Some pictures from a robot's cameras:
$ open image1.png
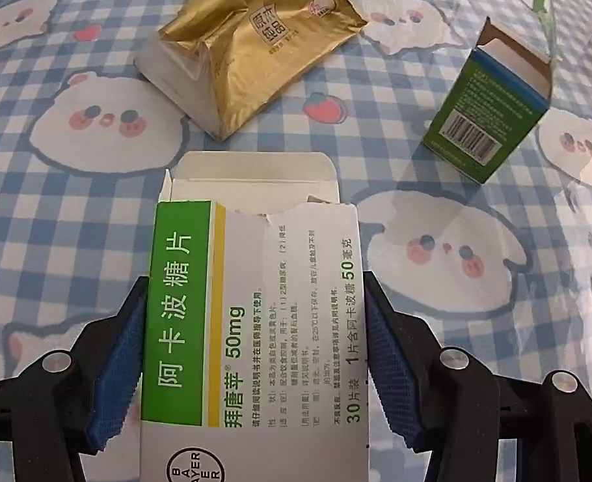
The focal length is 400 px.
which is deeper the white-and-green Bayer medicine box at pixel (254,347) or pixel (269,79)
Pixel (269,79).

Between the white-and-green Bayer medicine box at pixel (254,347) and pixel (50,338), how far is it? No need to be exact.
Somewhere around 12 cm.

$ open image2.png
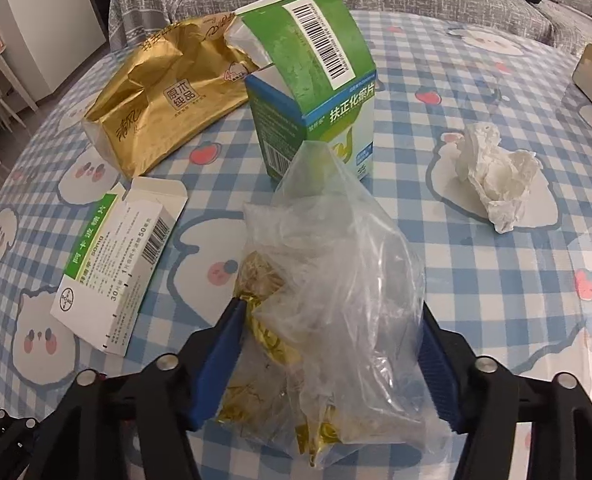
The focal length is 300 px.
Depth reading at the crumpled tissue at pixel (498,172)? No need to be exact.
I'd estimate 14 cm.

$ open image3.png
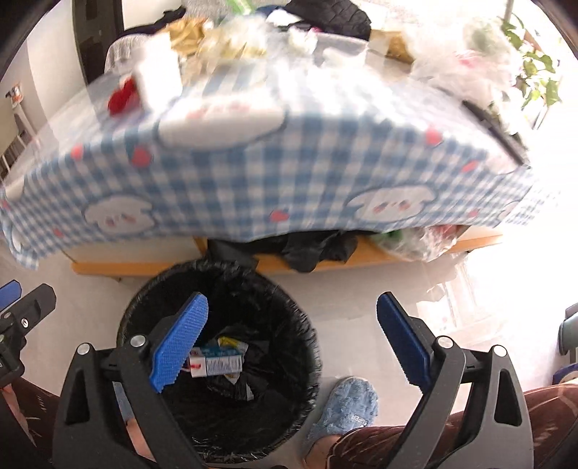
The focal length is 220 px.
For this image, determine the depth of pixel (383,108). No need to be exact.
17 cm, roughly.

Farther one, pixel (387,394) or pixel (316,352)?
I'd go with pixel (387,394).

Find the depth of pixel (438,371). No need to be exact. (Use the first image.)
Pixel (438,371) sits about 8 cm away.

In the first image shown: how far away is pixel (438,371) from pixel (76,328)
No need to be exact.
It's about 15 cm.

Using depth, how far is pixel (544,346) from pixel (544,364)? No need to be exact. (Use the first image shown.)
About 1 cm, straight-line.

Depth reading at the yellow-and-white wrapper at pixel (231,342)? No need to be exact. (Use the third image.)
44 cm, roughly.

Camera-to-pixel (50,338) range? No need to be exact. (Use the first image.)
About 16 cm from the camera.

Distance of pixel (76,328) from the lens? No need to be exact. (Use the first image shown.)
Approximately 16 cm.

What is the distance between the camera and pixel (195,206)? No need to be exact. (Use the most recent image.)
Around 21 cm.

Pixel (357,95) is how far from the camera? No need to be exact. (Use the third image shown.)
It's roughly 18 cm from the lens.

